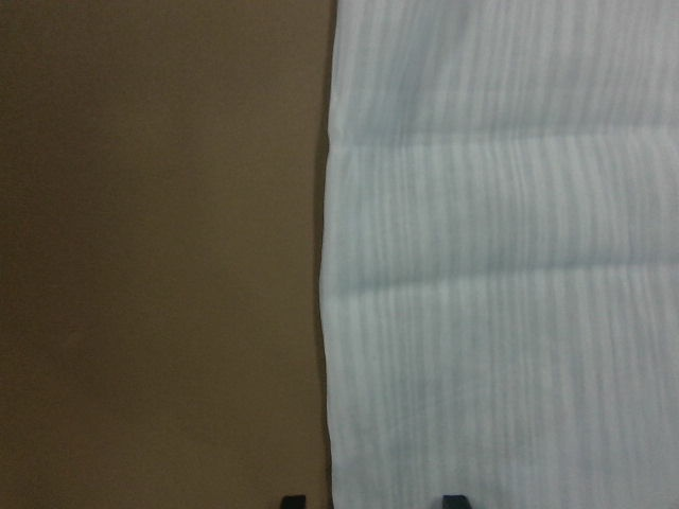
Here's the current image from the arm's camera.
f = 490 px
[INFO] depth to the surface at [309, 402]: 15.7 centimeters.
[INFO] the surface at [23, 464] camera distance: 16.2 centimeters.
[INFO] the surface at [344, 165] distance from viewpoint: 15.0 centimeters.
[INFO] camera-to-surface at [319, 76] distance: 15.2 centimeters.
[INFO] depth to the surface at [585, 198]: 14.9 centimeters.
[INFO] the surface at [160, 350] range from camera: 15.8 centimeters.
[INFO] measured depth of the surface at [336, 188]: 15.0 centimeters.
